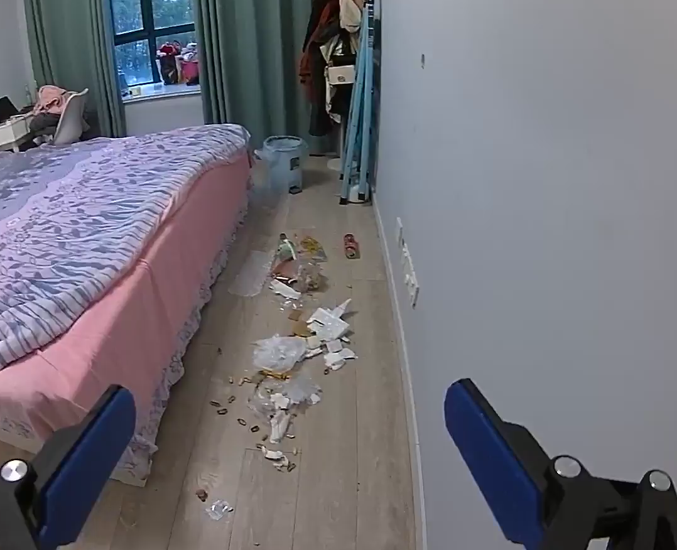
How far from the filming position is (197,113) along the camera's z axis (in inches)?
109.18

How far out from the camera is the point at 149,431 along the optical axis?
967 millimetres

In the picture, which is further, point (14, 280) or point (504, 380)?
point (14, 280)

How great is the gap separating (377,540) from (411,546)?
3.77 inches

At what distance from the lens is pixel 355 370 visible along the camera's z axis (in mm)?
1312

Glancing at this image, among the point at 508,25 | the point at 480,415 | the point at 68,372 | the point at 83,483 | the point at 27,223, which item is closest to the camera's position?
the point at 83,483

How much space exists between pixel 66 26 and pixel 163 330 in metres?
2.964

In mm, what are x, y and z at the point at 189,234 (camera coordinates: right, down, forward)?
(-543, -152, 1325)

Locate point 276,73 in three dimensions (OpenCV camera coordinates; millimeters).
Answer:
(-414, -1475, 2494)

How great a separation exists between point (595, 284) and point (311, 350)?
3.677ft

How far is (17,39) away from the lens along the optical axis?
204.9cm

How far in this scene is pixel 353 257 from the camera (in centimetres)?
186.6

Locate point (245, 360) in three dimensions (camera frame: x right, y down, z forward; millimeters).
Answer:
(-326, 304, 1315)

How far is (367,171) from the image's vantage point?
2.195 m

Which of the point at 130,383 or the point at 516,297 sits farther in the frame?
the point at 130,383

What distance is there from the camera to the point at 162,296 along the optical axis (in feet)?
3.519

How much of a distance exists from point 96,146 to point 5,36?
6.430ft

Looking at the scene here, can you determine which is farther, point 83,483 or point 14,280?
point 14,280

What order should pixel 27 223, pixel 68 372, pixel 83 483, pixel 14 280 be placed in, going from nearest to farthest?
1. pixel 83 483
2. pixel 68 372
3. pixel 14 280
4. pixel 27 223

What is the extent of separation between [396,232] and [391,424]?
763mm

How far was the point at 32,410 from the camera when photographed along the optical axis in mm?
589

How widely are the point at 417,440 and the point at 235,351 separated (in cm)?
71.9

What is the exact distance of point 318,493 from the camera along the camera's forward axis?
0.944 metres
